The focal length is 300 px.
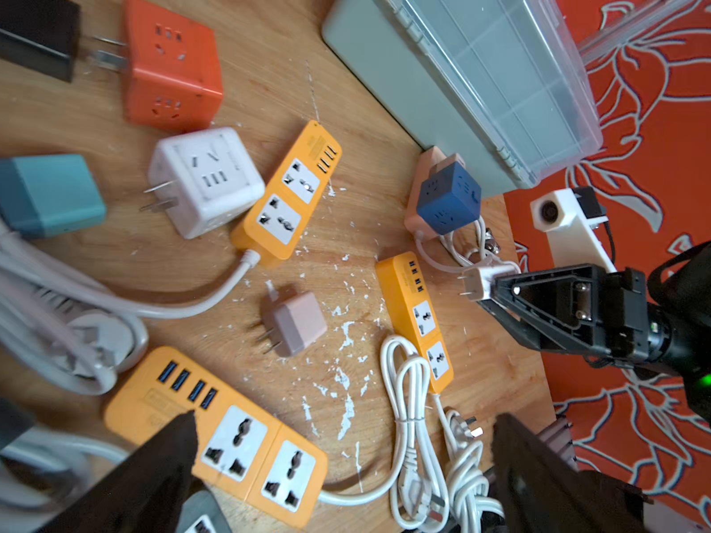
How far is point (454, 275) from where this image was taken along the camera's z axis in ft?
1.632

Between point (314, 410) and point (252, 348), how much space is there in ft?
0.268

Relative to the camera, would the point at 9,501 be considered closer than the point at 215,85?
Yes

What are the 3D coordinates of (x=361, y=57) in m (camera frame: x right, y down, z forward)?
(0.007, -0.266, 0.399)

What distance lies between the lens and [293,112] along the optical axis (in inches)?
13.38

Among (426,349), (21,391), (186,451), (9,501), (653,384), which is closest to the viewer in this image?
(186,451)

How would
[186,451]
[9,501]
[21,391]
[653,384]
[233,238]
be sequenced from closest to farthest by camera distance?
[186,451] < [9,501] < [21,391] < [233,238] < [653,384]

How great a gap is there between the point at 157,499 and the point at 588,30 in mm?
943

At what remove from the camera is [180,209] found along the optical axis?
20.7 centimetres

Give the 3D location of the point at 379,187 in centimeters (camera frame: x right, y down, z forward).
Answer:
(3.3, -10.4, 41.6)

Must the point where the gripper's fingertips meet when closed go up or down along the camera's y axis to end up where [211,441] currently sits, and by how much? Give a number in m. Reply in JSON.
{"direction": "down", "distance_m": 0.057}

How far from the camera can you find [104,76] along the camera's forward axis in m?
0.217

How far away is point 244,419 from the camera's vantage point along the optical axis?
0.206m

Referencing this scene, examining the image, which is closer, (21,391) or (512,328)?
(21,391)

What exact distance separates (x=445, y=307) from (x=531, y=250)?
41.8 cm

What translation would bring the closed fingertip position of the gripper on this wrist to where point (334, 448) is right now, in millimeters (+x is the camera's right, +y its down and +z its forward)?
(-16, 111, 186)

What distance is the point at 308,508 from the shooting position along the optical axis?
0.223 meters

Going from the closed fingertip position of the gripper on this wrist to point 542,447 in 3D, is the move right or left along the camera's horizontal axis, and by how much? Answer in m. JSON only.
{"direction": "right", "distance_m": 0.050}

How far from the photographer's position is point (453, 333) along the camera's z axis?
457mm

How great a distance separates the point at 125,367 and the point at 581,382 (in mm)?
795

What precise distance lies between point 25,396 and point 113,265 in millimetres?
81

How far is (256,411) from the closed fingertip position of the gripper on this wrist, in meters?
0.142

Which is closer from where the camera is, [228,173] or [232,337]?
[228,173]

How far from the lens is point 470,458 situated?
1.183ft

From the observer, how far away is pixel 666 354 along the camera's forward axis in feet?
0.877

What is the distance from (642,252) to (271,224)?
0.713 meters

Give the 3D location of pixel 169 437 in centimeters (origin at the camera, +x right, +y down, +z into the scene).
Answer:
(-5.2, 4.5, 8.2)
